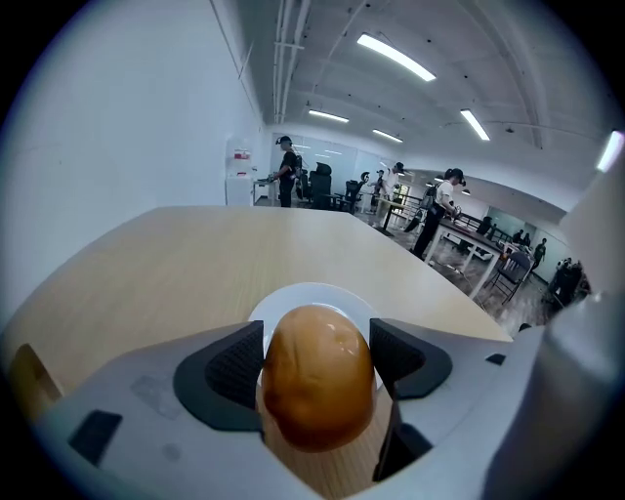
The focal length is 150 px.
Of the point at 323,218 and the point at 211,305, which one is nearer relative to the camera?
the point at 211,305

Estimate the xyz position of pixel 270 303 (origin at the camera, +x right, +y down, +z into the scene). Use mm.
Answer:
(-49, 62, 160)

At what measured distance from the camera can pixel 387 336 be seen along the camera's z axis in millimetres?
66

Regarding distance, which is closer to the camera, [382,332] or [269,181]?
[382,332]

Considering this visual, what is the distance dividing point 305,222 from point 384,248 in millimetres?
273

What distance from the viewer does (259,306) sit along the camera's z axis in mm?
152

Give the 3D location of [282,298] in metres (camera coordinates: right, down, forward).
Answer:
(-0.037, 0.059, 0.170)

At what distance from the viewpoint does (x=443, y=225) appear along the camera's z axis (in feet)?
4.127

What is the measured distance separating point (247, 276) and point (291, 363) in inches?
6.76

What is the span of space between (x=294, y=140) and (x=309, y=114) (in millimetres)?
896

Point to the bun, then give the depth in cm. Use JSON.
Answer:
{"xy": [317, 375], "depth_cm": 5.7}

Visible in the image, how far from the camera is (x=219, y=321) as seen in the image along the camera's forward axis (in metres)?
0.134

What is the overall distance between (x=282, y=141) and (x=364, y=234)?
251.4 centimetres

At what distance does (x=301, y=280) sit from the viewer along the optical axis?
0.724ft

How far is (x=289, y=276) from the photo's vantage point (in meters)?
0.225

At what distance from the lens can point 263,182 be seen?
7.513 ft

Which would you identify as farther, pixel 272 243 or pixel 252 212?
pixel 252 212

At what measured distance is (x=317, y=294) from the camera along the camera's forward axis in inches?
7.36
